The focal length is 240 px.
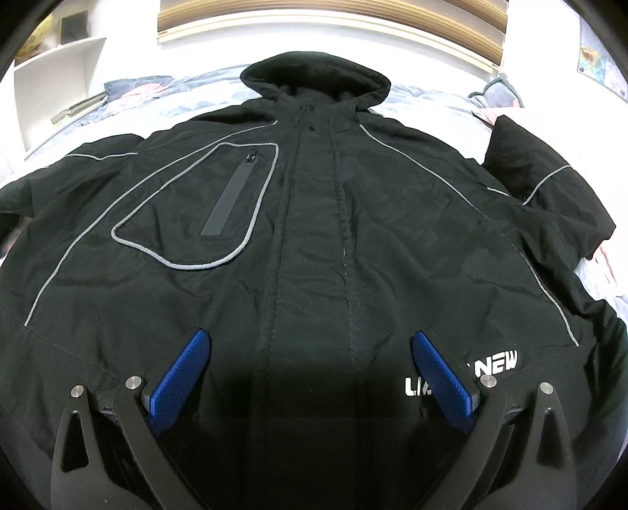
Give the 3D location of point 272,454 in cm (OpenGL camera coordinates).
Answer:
(-1.4, -6.8, -6.4)

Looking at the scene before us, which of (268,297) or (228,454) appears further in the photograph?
(268,297)

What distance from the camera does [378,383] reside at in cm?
8.6

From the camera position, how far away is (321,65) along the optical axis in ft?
1.141

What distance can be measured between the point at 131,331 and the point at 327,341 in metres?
0.090

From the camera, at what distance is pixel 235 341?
0.304 ft

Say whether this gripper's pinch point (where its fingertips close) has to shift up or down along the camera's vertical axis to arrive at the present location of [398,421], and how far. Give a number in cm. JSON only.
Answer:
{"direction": "down", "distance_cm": 2.6}

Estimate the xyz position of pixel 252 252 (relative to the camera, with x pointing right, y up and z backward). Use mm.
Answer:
(-33, 4, -128)

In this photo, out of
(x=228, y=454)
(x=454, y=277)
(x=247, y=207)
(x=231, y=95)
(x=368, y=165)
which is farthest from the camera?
(x=231, y=95)

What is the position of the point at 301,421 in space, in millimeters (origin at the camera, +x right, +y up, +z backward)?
(-4, -59, -74)

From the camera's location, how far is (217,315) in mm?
100

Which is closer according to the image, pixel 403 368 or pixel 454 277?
pixel 403 368

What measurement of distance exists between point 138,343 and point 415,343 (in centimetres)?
12.1

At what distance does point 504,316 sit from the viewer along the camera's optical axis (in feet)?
0.327

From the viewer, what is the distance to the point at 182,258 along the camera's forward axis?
120 mm

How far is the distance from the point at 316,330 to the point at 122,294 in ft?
0.333

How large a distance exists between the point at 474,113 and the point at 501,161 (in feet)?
1.933

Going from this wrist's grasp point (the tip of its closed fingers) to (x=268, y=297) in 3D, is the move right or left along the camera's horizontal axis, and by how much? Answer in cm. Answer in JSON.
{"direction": "left", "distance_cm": 2.2}

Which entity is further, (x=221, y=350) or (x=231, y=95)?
(x=231, y=95)

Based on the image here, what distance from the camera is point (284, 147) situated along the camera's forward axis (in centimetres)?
22.9

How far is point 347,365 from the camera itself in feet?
0.293

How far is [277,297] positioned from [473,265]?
124mm

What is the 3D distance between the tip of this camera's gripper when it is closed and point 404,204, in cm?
11.5

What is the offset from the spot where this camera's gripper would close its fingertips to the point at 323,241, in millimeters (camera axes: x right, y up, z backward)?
(5, 47, -8)

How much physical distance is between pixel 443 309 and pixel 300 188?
0.420 ft

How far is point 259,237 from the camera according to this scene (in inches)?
5.38

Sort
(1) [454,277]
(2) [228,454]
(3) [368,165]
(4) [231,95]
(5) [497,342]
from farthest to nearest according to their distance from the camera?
(4) [231,95], (3) [368,165], (1) [454,277], (5) [497,342], (2) [228,454]
